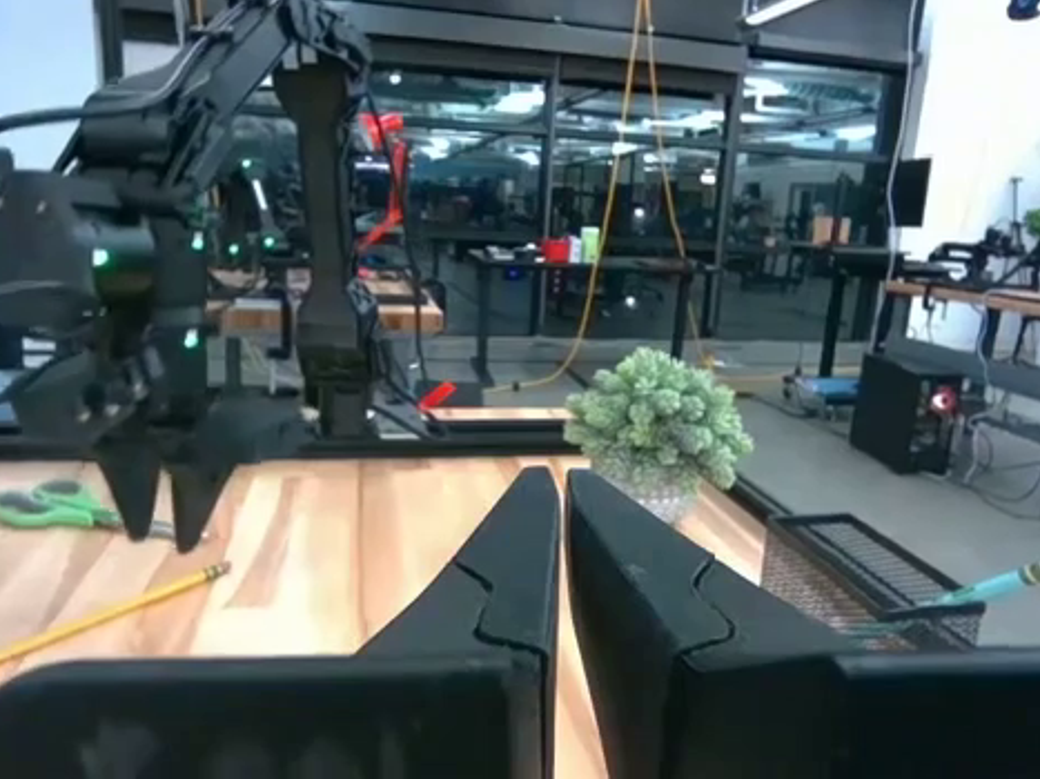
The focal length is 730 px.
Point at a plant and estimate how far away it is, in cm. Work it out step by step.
Position in the image: (655, 423)
Opposite edges: (586, 392), (735, 458)
Size in the image = sqrt((735 - 586)^2 + (458 - 392)^2) = 163 px
True size: about 12.9 cm
Depth = focal length * true size / size in the image = 730 * 12.9 / 163 = 57.8 cm
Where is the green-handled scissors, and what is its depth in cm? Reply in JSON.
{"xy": [56, 504], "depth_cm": 57.7}
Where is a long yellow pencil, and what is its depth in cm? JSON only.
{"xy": [61, 633], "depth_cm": 42.1}
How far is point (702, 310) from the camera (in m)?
5.020
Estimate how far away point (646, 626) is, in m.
0.070
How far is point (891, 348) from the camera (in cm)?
343.0
